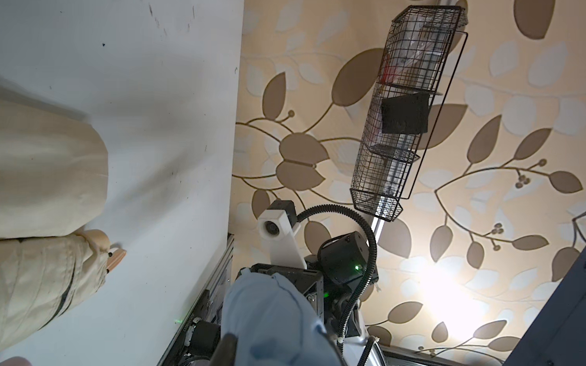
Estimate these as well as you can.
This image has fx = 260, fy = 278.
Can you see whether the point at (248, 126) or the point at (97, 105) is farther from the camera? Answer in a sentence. The point at (248, 126) lies farther out.
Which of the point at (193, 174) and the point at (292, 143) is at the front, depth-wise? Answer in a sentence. I'd say the point at (193, 174).
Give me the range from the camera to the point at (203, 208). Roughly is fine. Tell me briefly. Somewhere near 0.51 m.
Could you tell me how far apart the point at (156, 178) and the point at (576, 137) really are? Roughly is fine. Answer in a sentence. It comes to 0.86 m.
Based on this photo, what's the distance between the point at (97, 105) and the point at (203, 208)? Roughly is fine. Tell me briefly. Close to 0.31 m.
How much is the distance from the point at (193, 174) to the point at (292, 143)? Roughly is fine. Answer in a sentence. I'd say 0.33 m.
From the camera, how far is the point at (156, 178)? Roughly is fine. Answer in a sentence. It's 0.33 m away.
